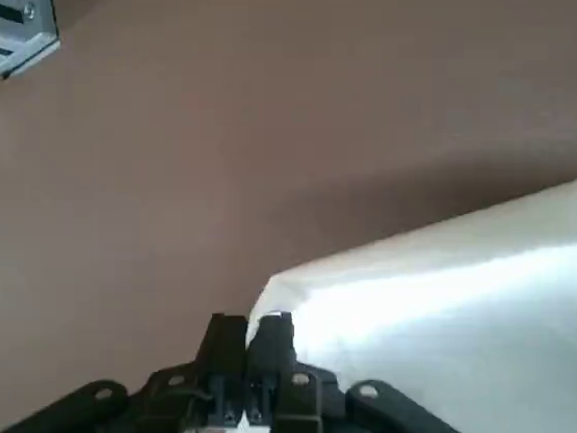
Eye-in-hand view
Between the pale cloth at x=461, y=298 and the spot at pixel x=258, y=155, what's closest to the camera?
the pale cloth at x=461, y=298
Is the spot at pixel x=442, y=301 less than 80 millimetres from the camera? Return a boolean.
false
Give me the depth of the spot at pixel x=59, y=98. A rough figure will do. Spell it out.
two hundred seventy-seven millimetres
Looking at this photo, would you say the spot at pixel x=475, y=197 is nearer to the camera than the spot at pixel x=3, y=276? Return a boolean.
true
